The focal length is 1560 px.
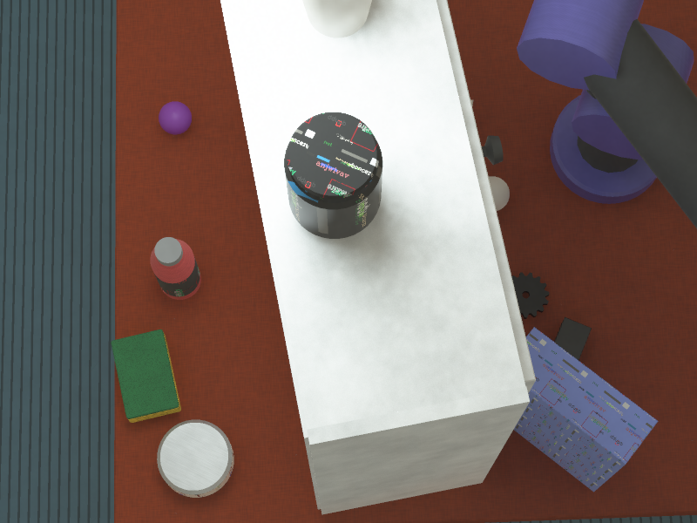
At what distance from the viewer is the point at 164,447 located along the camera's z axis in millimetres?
1758

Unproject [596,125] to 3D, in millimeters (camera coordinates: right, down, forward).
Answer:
(267, -147, 1680)

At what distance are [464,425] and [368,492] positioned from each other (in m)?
0.332

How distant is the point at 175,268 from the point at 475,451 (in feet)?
1.392

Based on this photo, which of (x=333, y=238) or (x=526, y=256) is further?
(x=526, y=256)

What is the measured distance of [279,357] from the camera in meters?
1.822

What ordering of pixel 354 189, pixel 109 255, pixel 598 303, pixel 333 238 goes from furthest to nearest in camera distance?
pixel 109 255, pixel 598 303, pixel 333 238, pixel 354 189

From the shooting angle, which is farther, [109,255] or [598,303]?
[109,255]

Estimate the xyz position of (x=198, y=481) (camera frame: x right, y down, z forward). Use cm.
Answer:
(-16.8, 24.6, 174.8)

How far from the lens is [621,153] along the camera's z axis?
5.676ft

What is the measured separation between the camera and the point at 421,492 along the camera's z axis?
1.751m

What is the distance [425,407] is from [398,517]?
50.5 centimetres

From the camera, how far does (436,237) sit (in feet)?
4.381

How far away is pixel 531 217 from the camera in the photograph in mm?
1867

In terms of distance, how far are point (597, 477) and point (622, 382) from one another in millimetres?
152

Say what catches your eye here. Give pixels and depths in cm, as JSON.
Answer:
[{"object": "gear", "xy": [533, 293], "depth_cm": 183.4}, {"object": "can", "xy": [195, 458], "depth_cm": 175.5}]

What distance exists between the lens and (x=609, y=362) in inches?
71.60

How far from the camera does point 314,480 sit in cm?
154.3
